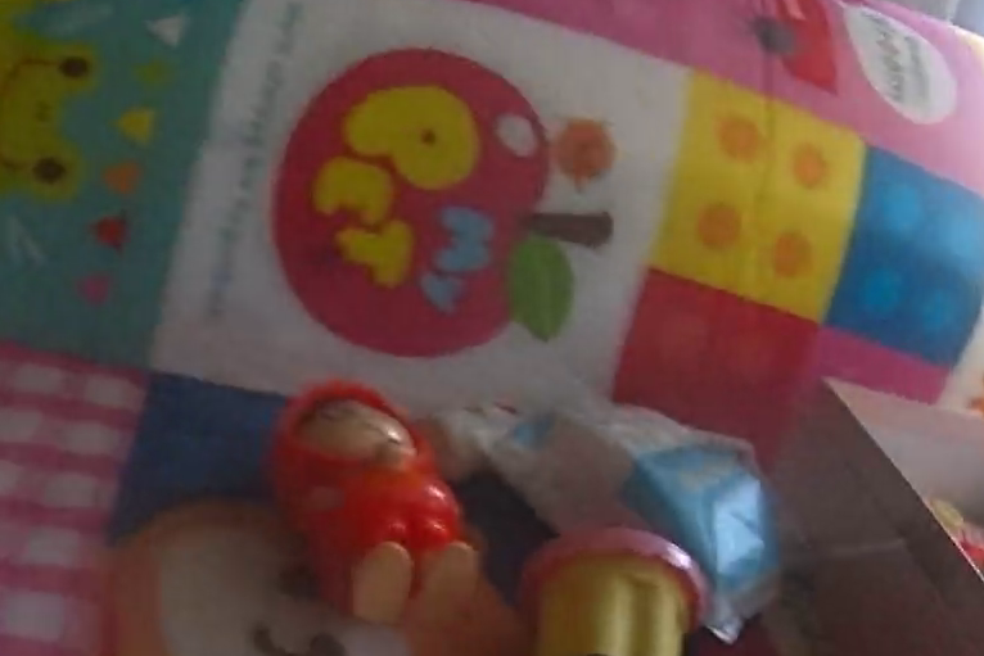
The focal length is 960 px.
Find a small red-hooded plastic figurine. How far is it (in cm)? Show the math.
Position in the image: (361, 489)
Endpoints: (302, 536), (437, 471)
Apparent span = √((437 - 302)² + (536 - 471)²) = 150 px
Physical span ≈ 4.5 cm
Depth = focal length · physical span / apparent span = 960 · 4.5 / 150 = 28.8 cm
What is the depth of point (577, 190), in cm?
40.3
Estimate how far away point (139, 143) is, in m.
0.37
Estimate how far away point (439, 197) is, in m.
0.40
